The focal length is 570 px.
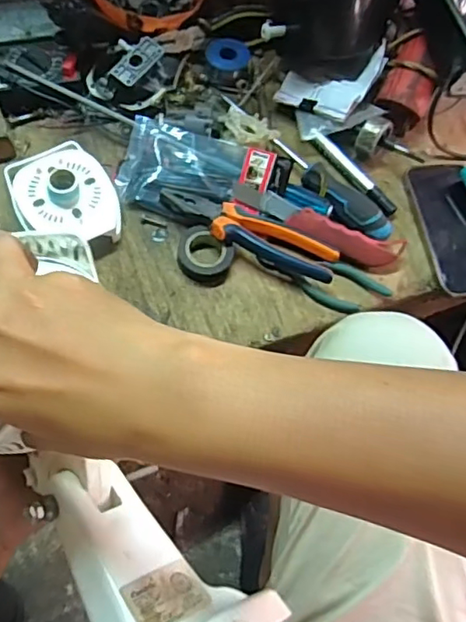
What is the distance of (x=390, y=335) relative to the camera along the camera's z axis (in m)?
0.467

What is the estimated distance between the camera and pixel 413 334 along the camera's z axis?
0.468 metres

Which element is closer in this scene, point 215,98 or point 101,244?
point 101,244

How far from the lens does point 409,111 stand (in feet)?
2.180

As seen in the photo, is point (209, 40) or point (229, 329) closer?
point (229, 329)

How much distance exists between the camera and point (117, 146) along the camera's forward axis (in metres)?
0.641

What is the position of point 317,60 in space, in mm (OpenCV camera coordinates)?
(96, -296, 682)

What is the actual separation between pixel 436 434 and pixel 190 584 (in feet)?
0.672

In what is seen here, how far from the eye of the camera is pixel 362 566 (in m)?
0.432

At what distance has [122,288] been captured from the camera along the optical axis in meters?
0.581

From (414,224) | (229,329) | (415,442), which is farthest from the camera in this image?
(414,224)

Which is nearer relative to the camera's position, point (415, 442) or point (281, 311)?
point (415, 442)

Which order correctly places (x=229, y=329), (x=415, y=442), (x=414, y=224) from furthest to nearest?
(x=414, y=224)
(x=229, y=329)
(x=415, y=442)

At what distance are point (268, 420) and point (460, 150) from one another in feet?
2.017

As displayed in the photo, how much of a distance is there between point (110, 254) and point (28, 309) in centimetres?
35.4

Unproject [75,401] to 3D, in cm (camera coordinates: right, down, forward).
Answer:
(-6.5, 3.7, 23.0)

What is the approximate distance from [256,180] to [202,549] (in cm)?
50.8

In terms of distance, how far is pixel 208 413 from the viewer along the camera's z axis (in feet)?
0.697

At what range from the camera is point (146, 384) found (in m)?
0.222

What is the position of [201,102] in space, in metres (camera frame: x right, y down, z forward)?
(-0.040, -0.247, 0.668)

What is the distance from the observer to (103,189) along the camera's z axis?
0.586m

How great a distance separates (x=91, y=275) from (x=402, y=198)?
0.398m

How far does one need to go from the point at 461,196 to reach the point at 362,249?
14.6 centimetres
